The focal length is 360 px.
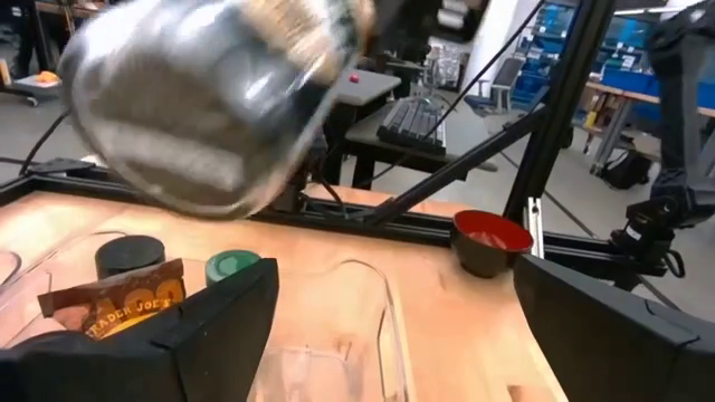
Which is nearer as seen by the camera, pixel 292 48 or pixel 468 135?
pixel 292 48

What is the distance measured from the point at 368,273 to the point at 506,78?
158.56 inches

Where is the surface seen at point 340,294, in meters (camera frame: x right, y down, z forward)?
(-0.025, 0.109, 0.438)

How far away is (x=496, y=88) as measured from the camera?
152.67 inches

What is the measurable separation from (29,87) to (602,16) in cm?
441.0

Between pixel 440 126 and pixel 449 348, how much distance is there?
61.9cm

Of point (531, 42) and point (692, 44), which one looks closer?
point (692, 44)

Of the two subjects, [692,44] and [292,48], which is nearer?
[292,48]

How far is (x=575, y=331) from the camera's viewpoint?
0.080 meters

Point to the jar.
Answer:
(213, 102)

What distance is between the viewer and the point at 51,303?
0.712 feet

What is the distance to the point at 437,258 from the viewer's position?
0.542m

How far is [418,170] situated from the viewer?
32.07 inches

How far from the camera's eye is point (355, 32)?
0.505 ft

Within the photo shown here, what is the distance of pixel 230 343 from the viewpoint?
0.252ft

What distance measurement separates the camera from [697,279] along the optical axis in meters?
2.226

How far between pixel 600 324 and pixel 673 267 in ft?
2.376

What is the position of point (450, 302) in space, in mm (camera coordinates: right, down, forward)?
(114, 123, 456)
